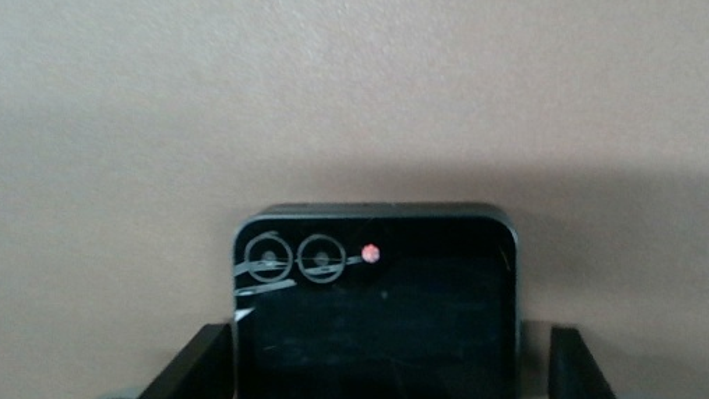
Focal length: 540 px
The gripper tips — how far from the slim black phone near x=377, y=322 in centimeters? -> approx. 3.4 centimetres
